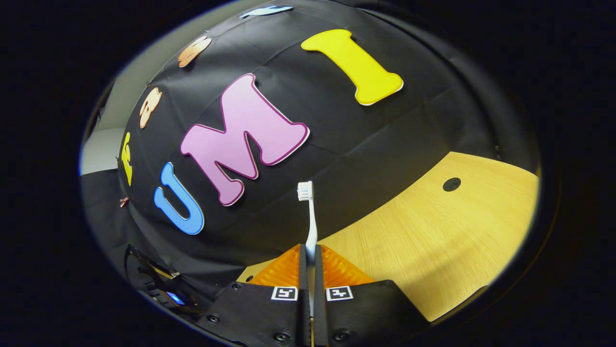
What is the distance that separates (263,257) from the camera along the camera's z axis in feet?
1.911

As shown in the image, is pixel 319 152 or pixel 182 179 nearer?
pixel 319 152

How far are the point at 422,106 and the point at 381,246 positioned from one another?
429 millimetres

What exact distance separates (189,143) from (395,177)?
645 mm

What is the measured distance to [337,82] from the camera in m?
0.304

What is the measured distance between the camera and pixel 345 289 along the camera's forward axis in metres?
0.061

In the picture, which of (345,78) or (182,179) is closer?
(345,78)

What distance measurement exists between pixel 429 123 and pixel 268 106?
44.7 centimetres

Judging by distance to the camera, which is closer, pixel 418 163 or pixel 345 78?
pixel 345 78

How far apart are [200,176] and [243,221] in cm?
22.8

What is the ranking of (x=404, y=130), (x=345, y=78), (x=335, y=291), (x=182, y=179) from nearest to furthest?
1. (x=335, y=291)
2. (x=345, y=78)
3. (x=404, y=130)
4. (x=182, y=179)

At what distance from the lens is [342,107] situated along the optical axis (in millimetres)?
327

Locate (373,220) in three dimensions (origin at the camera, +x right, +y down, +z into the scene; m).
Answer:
(0.188, 0.142, 0.402)

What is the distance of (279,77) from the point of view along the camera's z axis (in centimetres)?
30.9

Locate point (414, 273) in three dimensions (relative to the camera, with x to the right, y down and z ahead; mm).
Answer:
(177, 183, 163)

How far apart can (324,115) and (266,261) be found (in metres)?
0.700

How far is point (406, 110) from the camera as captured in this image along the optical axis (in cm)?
30.8

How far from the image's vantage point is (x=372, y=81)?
28.7cm

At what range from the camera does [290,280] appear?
0.078 meters

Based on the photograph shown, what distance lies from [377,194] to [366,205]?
0.157 ft

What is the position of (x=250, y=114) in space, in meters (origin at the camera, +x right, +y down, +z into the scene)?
(-0.150, -0.183, 0.346)

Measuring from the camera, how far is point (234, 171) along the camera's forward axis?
0.401m

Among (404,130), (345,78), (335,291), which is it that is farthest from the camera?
(404,130)
